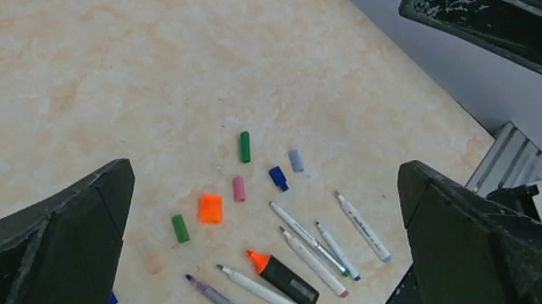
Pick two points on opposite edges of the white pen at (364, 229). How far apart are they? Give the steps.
Physical size ≈ 11.3 cm
Endpoints: (335, 192), (389, 261)
Size in the image = sqrt((389 - 335)^2 + (261 - 192)^2) = 88 px
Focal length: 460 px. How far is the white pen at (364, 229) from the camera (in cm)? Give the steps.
Depth = focal length * physical size / size in the image = 460 * 11.3 / 88 = 59.1 cm
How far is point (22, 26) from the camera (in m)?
0.58
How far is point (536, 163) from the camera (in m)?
0.81
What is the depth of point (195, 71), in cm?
64.3
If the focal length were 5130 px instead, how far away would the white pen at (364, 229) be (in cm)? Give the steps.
Depth = focal length * physical size / size in the image = 5130 * 11.3 / 88 = 658.7 cm
